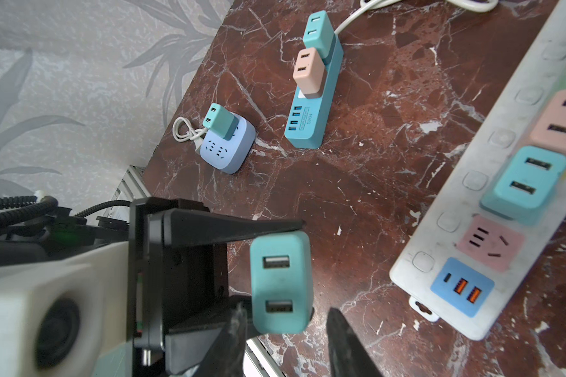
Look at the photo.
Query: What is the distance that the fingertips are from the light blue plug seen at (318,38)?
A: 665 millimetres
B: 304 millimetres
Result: B
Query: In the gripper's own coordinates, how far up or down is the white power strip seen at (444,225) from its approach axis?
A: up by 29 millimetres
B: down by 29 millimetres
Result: B
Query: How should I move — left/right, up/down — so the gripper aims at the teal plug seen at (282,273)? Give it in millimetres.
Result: right by 1 millimetre, up by 13 millimetres
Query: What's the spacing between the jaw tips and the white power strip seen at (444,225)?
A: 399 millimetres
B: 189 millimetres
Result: B
